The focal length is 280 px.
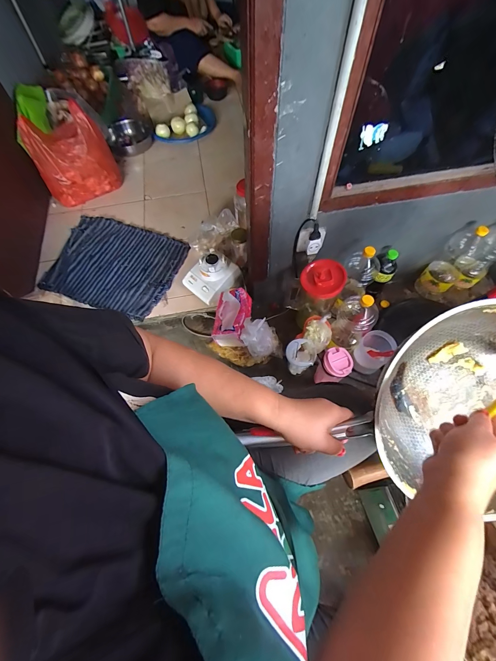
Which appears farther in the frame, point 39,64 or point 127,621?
point 39,64

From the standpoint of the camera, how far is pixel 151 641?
0.153 m

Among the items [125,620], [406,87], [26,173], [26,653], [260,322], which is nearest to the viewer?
[26,653]

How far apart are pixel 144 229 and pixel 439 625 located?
4.222 feet

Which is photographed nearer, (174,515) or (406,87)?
(174,515)

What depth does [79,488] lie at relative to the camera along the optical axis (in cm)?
15.9

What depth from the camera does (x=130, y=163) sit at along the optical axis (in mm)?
1297

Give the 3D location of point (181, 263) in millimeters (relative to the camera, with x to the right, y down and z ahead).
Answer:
(-258, -263, 1084)

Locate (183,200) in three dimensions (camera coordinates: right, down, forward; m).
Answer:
(-0.286, -0.573, 1.226)

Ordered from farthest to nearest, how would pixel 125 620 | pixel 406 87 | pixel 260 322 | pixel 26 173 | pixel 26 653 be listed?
pixel 26 173 > pixel 260 322 > pixel 406 87 > pixel 125 620 > pixel 26 653

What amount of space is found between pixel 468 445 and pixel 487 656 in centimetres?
43.0

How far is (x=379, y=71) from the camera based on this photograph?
1.629ft

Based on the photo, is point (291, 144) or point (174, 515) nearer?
point (174, 515)

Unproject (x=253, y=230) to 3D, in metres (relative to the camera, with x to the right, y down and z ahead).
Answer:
(0.015, -0.270, 0.753)

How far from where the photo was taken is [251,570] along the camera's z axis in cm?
22.5

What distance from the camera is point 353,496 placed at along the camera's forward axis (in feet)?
2.531

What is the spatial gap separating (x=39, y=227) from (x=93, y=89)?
0.710 metres

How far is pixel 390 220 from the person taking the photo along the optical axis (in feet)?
2.616

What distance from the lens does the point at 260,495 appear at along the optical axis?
0.956ft

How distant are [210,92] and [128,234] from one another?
940 millimetres

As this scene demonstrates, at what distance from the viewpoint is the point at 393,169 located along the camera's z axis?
689 mm

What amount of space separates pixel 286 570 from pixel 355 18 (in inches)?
27.38

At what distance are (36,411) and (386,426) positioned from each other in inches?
18.32
